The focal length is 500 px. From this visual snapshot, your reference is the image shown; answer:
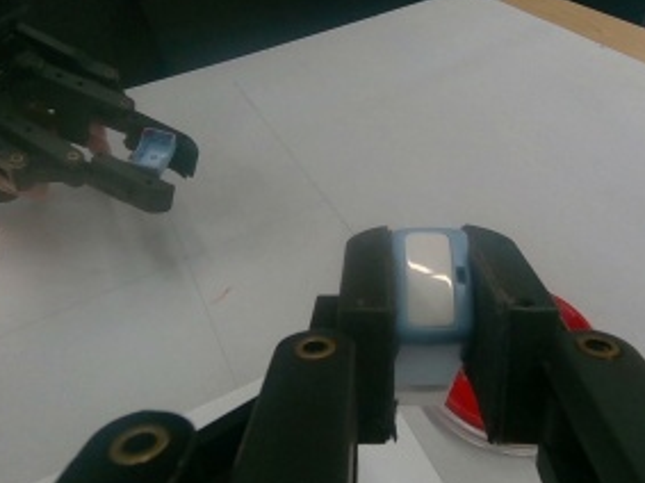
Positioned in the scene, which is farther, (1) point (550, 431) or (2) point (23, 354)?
(2) point (23, 354)

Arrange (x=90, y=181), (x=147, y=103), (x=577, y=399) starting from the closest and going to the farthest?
(x=577, y=399)
(x=90, y=181)
(x=147, y=103)

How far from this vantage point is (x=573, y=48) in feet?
1.357

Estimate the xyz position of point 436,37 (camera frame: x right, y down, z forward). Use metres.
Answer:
(0.109, -0.195, 0.463)

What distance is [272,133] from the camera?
0.388 meters

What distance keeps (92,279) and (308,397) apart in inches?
10.87

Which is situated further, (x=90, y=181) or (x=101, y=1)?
(x=101, y=1)

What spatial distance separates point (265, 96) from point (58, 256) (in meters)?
0.204

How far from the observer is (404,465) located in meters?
0.195

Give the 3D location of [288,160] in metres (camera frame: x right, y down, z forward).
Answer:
(-0.023, -0.058, 0.359)

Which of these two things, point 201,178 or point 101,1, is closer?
point 201,178

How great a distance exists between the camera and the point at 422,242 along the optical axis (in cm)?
9.2

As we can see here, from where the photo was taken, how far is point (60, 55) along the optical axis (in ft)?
0.914

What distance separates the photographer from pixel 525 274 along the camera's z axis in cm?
7.9

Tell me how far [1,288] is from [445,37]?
1.328ft

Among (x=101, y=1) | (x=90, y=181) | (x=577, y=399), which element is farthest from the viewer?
(x=101, y=1)

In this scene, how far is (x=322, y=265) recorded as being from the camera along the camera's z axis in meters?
0.281

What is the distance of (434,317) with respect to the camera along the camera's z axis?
8.5 centimetres

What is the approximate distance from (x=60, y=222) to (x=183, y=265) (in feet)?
0.351

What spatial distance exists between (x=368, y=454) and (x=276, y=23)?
1.127 meters

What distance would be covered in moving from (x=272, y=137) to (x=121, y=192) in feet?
0.487

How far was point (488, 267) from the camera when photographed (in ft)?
0.268

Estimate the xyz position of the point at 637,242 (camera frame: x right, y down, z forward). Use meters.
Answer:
(0.172, 0.001, 0.252)
